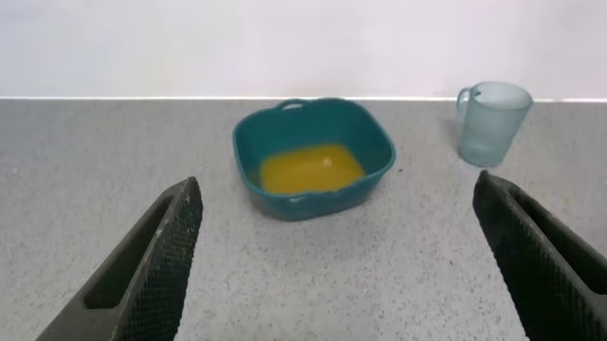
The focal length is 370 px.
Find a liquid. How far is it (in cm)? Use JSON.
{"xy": [319, 168], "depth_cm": 59.7}
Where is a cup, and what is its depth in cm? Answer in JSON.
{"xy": [484, 122], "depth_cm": 52.2}
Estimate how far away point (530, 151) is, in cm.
59.8
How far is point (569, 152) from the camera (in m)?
0.591
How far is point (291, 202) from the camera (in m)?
0.463
